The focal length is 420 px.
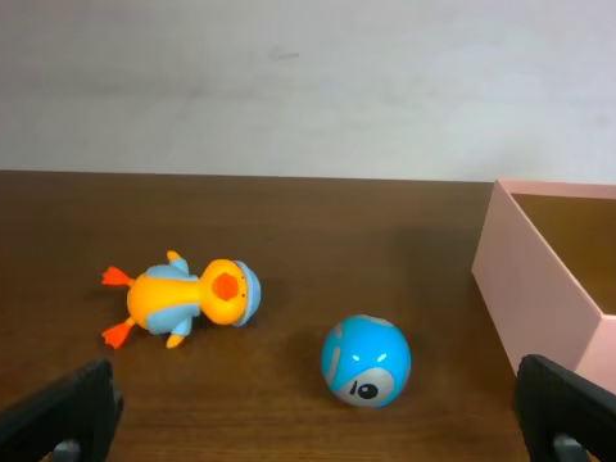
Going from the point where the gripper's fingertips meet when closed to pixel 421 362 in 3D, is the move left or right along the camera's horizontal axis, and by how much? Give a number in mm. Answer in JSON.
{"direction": "right", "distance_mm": 85}

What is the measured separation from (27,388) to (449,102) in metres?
0.556

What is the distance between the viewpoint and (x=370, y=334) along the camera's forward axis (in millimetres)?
263

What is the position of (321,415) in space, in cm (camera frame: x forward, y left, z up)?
(27.7, -0.9, -12.3)

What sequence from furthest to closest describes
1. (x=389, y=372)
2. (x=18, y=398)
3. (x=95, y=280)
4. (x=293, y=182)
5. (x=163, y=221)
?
(x=293, y=182)
(x=163, y=221)
(x=95, y=280)
(x=18, y=398)
(x=389, y=372)

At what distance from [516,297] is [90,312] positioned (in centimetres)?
34.8

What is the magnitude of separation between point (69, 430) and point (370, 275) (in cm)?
35.3

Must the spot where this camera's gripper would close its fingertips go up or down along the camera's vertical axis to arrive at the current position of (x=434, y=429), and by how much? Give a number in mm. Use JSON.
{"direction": "down", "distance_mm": 95}

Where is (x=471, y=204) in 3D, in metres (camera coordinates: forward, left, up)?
(0.556, -0.221, 0.036)

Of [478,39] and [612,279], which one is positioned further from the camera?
[478,39]

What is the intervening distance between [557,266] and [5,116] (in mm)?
694

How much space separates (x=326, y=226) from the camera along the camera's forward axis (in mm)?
498

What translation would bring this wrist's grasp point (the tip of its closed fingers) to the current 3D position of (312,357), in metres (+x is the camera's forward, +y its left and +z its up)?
(0.226, -0.001, -0.063)

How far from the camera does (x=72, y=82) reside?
56.5 cm

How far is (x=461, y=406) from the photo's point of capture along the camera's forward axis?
0.929ft

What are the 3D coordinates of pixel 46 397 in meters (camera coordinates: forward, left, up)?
(0.074, 0.046, -0.029)

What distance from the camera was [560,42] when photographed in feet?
1.717

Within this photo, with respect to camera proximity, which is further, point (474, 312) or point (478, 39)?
point (478, 39)

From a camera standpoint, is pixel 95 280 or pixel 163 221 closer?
pixel 95 280

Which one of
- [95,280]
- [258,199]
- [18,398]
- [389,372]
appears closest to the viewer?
[389,372]

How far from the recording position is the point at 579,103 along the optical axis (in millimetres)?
561

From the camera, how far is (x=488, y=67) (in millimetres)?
541

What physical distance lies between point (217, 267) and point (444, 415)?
0.197 m

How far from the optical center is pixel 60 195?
21.94 inches

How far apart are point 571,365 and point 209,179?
506 mm

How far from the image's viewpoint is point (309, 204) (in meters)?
0.548

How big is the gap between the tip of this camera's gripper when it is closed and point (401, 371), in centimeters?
18.0
